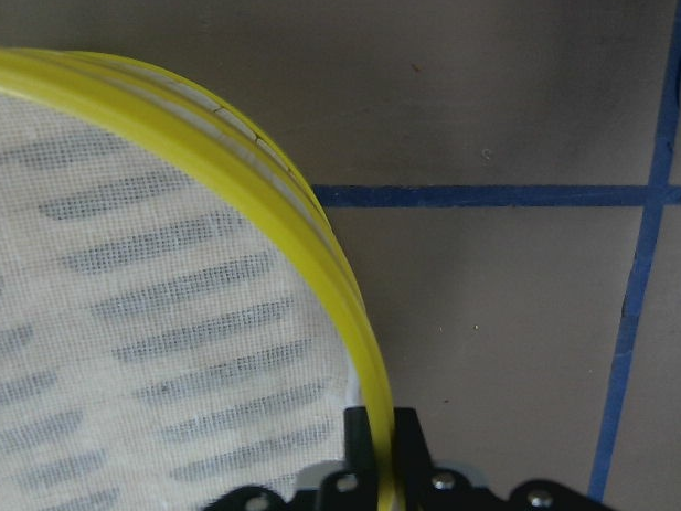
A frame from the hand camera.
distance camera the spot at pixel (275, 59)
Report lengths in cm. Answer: 21.0
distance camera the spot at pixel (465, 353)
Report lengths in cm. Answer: 25.8
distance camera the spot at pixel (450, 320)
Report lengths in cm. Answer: 25.2
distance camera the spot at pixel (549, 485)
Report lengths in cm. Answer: 10.7
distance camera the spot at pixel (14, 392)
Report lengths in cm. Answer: 15.4
